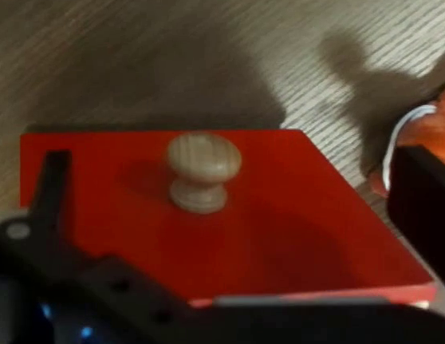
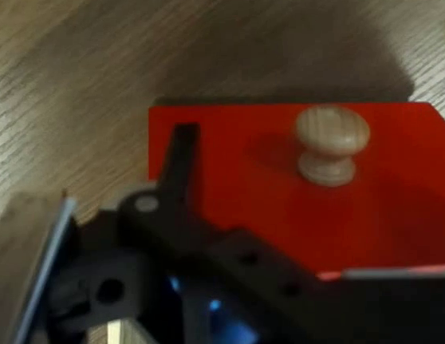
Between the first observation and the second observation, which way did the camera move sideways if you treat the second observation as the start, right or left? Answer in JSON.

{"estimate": "right"}

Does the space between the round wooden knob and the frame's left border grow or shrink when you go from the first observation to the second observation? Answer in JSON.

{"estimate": "grow"}

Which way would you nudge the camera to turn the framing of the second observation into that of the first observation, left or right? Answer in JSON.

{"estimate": "right"}

